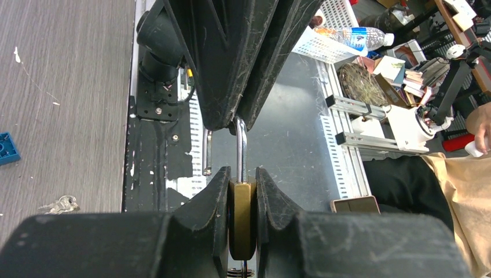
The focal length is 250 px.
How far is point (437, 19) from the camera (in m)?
3.01
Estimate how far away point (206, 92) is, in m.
0.11
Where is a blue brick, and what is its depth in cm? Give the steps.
Location: (9, 153)
Edge pixels: (10, 135), (10, 162)
Size in pixels = 162 - 135 = 27 px
Physical size: about 3.3 cm
Distance = focal length * physical size / size in pixels = 250 * 3.3 / 27 = 30.6 cm
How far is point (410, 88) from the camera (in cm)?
219.3
